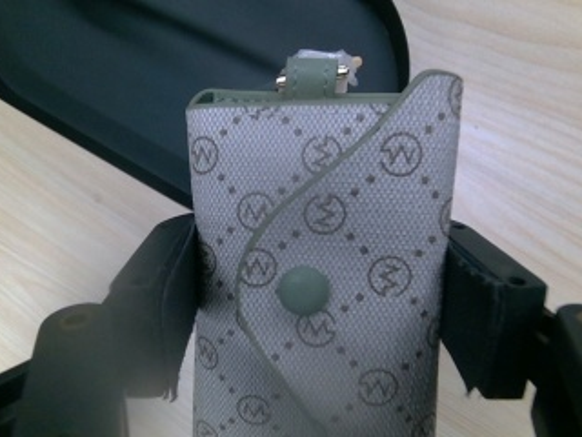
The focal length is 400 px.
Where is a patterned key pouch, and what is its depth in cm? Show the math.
Pixel: (322, 166)
Endpoints: (200, 247), (444, 247)
Size in pixels = 444 - 200 = 244 px
Actual size ~ 4.6 cm
Depth = focal length * actual size / size in pixels = 400 * 4.6 / 244 = 7.5 cm
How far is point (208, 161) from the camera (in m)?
0.076
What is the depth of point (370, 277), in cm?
7.0
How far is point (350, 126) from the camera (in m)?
0.069
